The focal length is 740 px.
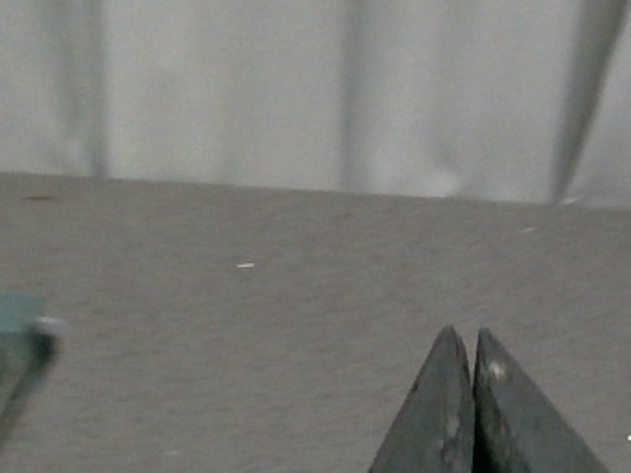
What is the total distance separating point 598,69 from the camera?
1.871ft

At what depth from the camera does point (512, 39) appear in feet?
1.824

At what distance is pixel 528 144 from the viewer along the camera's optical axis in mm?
606

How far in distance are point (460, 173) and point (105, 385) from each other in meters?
0.337

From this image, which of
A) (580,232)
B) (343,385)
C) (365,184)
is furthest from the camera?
(365,184)

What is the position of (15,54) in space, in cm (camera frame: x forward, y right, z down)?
(61.3, -24.0, -14.7)

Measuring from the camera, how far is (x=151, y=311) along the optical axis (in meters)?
0.522

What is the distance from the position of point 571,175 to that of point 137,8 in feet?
1.261

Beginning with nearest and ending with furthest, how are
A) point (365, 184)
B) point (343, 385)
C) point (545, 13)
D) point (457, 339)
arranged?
1. point (457, 339)
2. point (343, 385)
3. point (545, 13)
4. point (365, 184)

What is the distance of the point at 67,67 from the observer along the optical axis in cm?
62.4

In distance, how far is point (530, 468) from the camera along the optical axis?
0.071 m

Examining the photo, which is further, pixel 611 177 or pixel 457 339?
pixel 611 177

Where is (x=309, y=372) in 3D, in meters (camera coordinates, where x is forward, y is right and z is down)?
(0.474, -0.003, 0.087)

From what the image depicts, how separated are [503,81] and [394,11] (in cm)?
10.4

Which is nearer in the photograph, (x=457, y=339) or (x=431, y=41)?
(x=457, y=339)

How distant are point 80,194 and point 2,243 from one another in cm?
8.2

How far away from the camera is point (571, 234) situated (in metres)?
0.597

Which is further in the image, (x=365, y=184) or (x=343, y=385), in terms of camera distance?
(x=365, y=184)

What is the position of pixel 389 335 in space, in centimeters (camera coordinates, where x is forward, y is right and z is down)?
(50.0, 5.1, 6.7)

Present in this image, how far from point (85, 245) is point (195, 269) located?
92 millimetres

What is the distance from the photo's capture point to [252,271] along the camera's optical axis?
0.557m

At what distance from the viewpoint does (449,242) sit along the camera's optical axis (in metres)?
0.587
